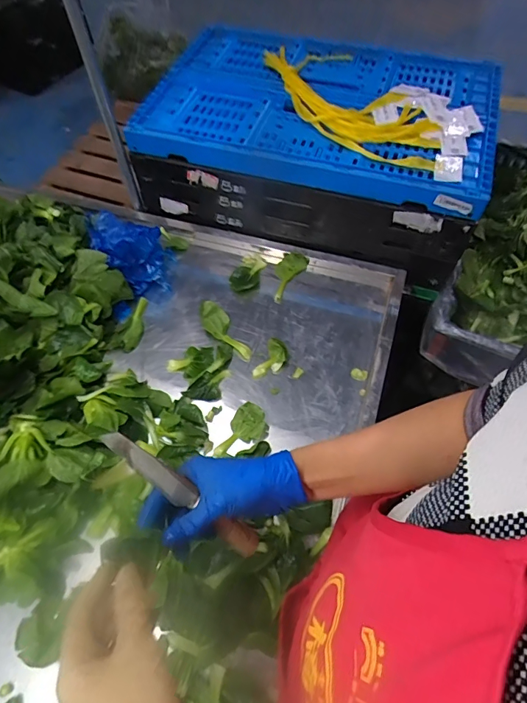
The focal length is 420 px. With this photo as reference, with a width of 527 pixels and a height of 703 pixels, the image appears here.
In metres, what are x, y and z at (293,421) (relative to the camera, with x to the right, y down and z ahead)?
(0.045, 0.106, 0.628)

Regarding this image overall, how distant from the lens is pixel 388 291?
73.3cm

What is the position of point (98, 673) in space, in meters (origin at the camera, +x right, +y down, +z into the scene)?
(-0.112, 0.218, 0.283)

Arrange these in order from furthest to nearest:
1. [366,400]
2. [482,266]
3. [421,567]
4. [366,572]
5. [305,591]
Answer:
[482,266] → [366,400] → [305,591] → [366,572] → [421,567]

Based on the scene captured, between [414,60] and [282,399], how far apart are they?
2.030ft

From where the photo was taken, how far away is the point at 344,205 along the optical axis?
2.147 feet

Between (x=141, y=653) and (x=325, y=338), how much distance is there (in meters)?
0.49

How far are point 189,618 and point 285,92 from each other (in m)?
0.78

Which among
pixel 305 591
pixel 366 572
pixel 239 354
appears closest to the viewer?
pixel 366 572

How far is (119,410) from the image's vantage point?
1.991 feet

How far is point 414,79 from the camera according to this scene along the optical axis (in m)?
0.70

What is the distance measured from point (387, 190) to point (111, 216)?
1.426ft

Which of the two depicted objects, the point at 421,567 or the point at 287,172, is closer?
the point at 421,567

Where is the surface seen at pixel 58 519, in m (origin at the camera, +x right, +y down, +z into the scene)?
(-0.264, 0.216, 0.536)

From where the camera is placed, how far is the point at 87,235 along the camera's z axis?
683mm

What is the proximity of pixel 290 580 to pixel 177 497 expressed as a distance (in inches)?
8.72

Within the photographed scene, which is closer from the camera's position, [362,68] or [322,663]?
[322,663]

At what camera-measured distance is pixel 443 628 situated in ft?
0.65

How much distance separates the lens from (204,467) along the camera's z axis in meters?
0.41

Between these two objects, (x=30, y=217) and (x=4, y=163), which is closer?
(x=30, y=217)

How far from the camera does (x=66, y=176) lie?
1720mm

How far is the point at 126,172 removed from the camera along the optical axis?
29.23 inches

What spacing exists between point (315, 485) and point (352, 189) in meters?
0.44
